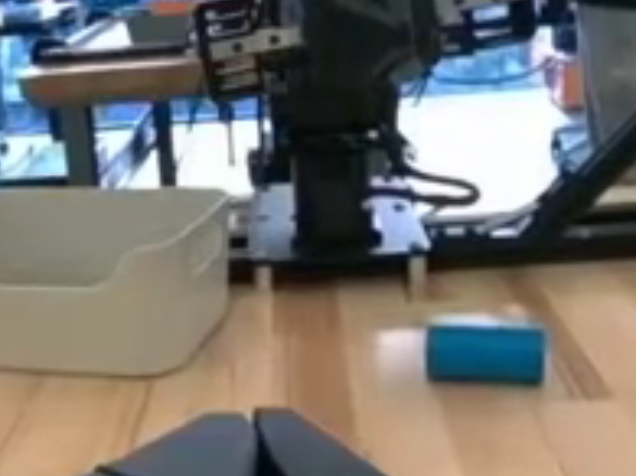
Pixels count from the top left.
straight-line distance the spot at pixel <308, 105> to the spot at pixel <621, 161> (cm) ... 21.4
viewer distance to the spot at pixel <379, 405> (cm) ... 56.7
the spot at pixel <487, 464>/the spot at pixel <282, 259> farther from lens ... spot at pixel <282, 259>
